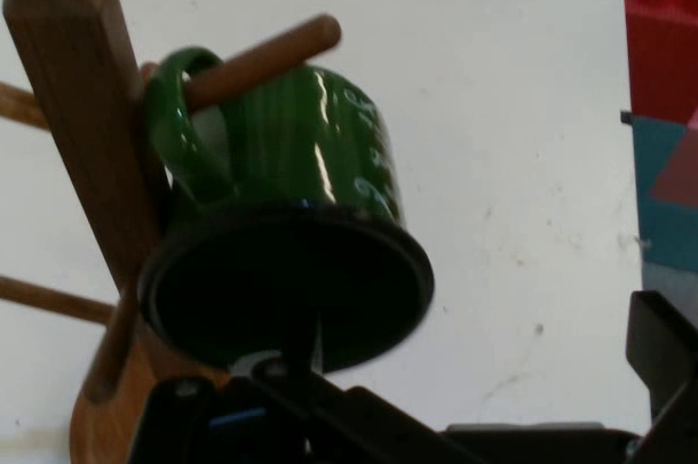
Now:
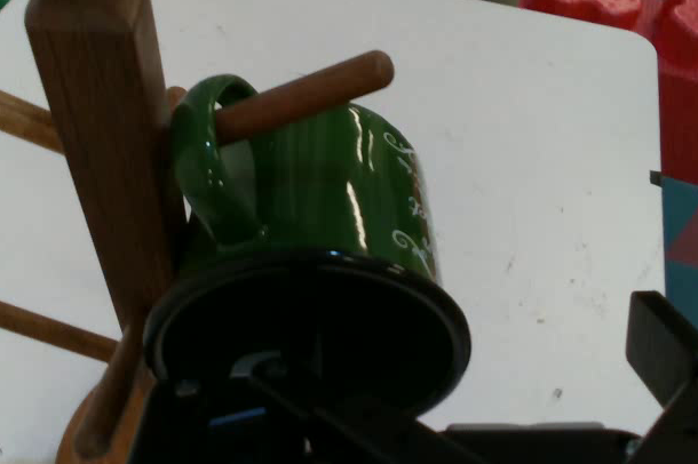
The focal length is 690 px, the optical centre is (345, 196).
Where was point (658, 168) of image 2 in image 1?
[628, 108]
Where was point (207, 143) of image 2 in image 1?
[178, 112]
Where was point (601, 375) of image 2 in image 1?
[579, 308]
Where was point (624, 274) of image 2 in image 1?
[598, 213]
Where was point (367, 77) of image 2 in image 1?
[316, 39]
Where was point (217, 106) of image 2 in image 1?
[186, 77]
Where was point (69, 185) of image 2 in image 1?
[58, 167]
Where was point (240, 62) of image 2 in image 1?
[212, 33]
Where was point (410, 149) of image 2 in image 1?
[370, 104]
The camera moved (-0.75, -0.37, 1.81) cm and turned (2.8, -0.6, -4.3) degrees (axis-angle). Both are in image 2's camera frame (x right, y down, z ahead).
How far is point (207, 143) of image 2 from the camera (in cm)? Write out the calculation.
Same point in image 1: (178, 112)
Lens distortion: small
With the camera's turn undone = (178, 112) rotated by (-2.8, 0.6, 4.3) degrees = (192, 134)
Shift in x = 192 - 207 = -15 px
Pixels from centre = 192 - 345 = -153 px
Depth = (focal length * move right - pixels from centre * move ahead) / shift = (690 * (-0.75) - (-153) * 1.81) / (-15) = (-517.5 - (-276.93)) / (-15) = -240.57 / (-15) = 16.0 cm
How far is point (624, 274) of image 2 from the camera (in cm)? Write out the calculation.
Same point in image 1: (598, 213)
Lens distortion: small
With the camera's turn undone = (598, 213) rotated by (-2.8, 0.6, 4.3) degrees = (604, 266)
Shift in x = 604 - 624 = -20 px
Pixels from centre = 604 - 345 = 259 px
Depth = (focal length * move right - pixels from centre * move ahead) / shift = (690 * (-0.75) - 259 * 1.81) / (-20) = (-517.5 - 468.79) / (-20) = -986.29 / (-20) = 49.3 cm
